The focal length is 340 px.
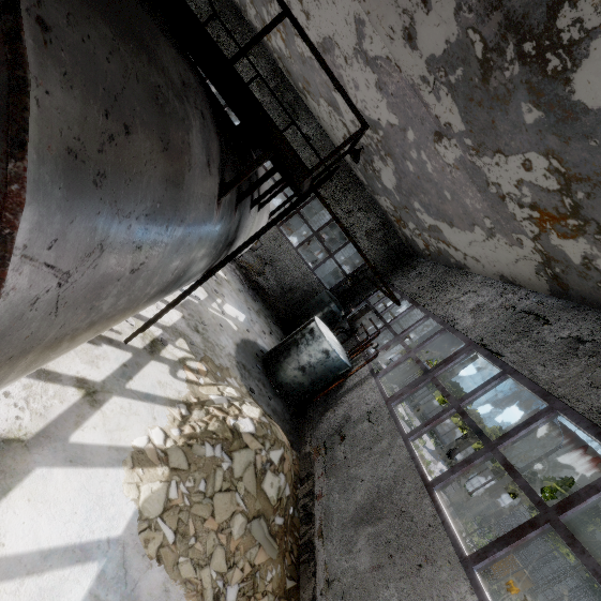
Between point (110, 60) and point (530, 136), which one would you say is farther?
point (530, 136)

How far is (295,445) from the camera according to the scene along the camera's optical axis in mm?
8941

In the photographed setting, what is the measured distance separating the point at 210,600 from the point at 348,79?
11.0 meters

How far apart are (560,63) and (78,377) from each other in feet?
22.8

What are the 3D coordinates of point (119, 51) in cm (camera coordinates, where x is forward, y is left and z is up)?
(157, 82, 113)

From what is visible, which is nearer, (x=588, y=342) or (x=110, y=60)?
(x=110, y=60)

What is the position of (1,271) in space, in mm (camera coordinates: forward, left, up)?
(1183, 1024, 99)

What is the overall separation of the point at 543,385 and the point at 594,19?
4.88 m

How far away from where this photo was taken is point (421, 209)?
35.8ft

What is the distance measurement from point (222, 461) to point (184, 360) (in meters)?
2.48

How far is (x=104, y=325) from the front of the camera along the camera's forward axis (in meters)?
2.57

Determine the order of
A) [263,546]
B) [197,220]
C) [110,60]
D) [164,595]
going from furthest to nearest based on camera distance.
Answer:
[263,546], [164,595], [197,220], [110,60]

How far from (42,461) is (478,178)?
8087 millimetres

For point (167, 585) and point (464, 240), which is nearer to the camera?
point (167, 585)

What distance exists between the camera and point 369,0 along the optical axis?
6.03 metres

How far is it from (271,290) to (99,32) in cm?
1535

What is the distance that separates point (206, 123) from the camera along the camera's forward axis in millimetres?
3056

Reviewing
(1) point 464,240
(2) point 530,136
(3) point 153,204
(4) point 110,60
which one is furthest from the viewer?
(1) point 464,240

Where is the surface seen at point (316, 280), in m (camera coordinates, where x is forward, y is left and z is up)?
(16.62, -0.78, 0.99)

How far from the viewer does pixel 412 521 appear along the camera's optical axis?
5.21m

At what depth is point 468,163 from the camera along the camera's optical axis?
6.71 metres

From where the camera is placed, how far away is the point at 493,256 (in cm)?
858

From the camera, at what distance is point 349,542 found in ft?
18.5
